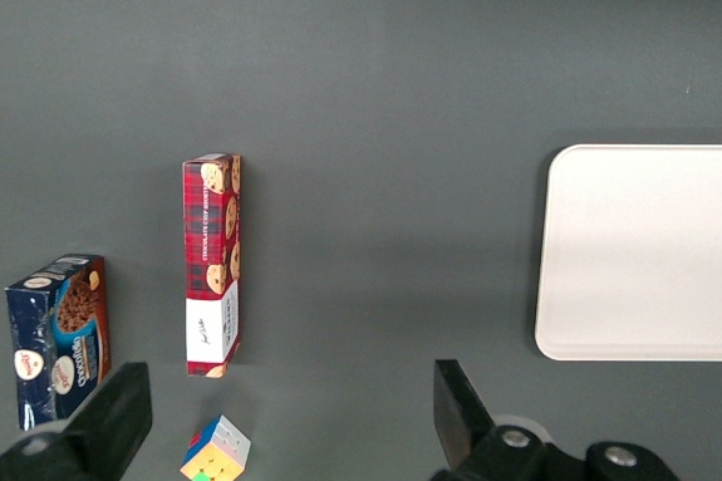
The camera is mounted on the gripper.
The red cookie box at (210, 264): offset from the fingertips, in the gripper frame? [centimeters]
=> 10.1 cm left; 6.1 cm down; 32.6 cm forward.
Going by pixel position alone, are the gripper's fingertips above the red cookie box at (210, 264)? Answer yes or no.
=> No.
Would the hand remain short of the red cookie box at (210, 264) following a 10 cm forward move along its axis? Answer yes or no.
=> Yes.
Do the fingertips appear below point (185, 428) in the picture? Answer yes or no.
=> No.
